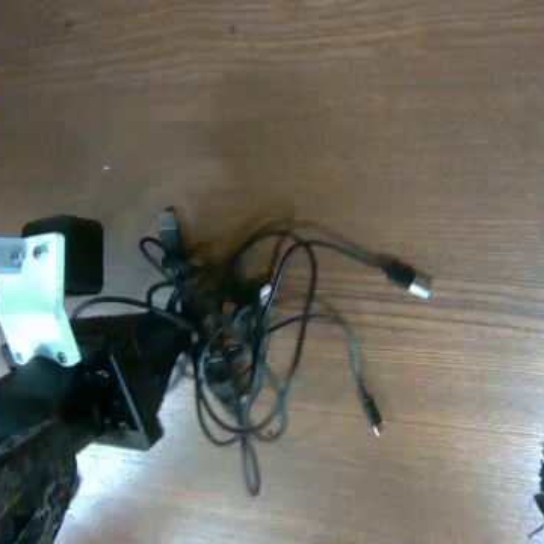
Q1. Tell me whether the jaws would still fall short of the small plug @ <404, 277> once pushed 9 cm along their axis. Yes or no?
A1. Yes

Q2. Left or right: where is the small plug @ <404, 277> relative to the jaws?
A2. Right, I think.

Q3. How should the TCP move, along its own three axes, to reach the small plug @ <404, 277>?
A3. Go 5.6 cm right, 6.4 cm down and 21.5 cm forward.

